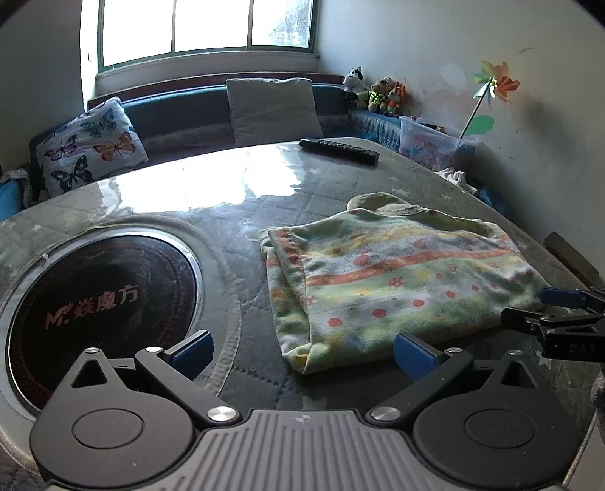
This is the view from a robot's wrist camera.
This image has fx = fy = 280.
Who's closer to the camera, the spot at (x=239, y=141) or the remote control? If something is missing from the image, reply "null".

The nearer one is the remote control.

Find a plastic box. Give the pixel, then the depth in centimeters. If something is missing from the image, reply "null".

(x=427, y=145), 134.3 cm

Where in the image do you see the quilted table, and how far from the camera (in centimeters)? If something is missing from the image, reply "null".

(x=265, y=196), 37.9 cm

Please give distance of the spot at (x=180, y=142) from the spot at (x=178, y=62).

Best guess: 100.5 cm.

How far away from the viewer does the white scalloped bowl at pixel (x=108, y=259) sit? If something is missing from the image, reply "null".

null

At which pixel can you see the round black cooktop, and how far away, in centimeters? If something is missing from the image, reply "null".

(x=95, y=306), 21.5 cm

